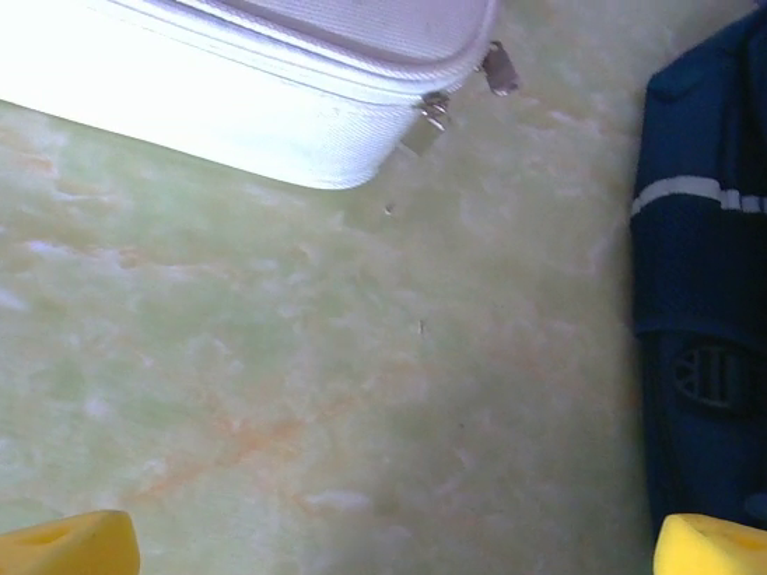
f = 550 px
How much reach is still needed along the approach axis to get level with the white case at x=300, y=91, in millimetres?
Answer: 132
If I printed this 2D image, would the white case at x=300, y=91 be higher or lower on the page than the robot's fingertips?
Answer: higher
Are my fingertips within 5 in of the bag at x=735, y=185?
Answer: nope
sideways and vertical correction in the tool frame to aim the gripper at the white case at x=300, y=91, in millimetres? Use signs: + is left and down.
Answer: [+34, -54]
